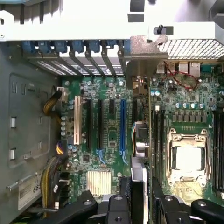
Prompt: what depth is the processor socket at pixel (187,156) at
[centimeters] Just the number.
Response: 30.9

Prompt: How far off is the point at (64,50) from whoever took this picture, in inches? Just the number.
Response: 8.9

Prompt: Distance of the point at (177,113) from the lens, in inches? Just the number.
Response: 12.6

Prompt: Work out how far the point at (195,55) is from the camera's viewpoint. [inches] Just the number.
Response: 10.4

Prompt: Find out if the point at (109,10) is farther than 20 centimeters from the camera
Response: Yes.

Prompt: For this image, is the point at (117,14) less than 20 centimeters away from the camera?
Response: No.

